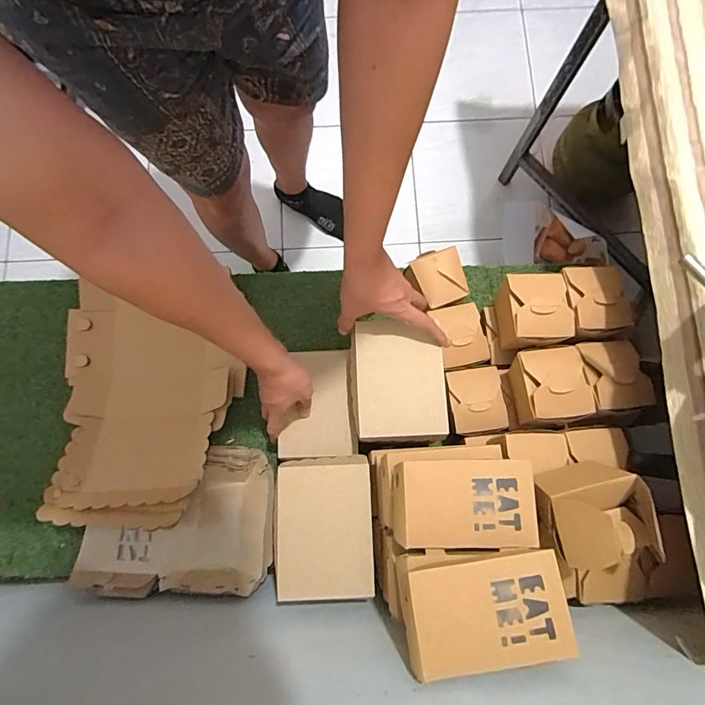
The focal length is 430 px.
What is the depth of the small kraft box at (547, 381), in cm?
61.6
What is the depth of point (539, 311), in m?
0.60
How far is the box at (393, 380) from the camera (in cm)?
63.6
